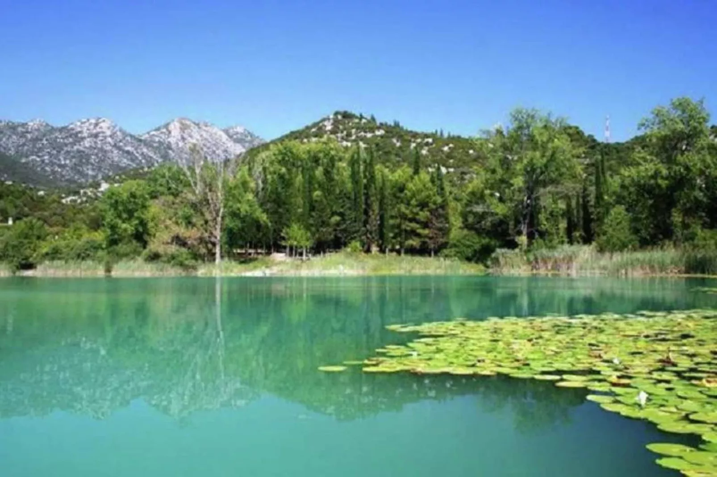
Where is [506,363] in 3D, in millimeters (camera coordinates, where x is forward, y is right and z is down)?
(7504, 1671, 1408)

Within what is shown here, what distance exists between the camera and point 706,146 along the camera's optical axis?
32219mm

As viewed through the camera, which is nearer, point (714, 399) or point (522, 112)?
point (714, 399)

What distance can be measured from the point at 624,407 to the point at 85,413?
464 cm

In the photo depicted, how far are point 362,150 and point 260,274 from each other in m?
23.4

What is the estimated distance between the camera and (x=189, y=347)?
9836 millimetres

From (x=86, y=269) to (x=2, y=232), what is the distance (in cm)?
730

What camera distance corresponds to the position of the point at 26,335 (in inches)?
436

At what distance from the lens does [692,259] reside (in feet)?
89.2

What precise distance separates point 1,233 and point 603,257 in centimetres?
3375

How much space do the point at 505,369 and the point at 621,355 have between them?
1734 mm

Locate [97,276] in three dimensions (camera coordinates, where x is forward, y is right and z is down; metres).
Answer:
(35.88, -14.11, 2.04)

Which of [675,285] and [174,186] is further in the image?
[174,186]

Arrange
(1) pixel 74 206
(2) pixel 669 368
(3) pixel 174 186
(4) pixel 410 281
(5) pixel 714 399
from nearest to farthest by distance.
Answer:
(5) pixel 714 399 → (2) pixel 669 368 → (4) pixel 410 281 → (3) pixel 174 186 → (1) pixel 74 206

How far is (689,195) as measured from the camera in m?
32.0

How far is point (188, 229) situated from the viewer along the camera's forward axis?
138 ft

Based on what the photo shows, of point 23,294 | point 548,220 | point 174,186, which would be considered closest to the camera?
point 23,294

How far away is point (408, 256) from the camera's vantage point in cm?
4394

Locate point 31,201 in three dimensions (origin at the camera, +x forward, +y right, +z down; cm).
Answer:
(6569, -3231, -364)

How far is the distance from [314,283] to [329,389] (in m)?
20.7

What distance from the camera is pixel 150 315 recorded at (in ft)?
47.2

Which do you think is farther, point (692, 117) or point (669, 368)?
point (692, 117)

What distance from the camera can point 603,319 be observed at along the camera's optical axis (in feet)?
39.7
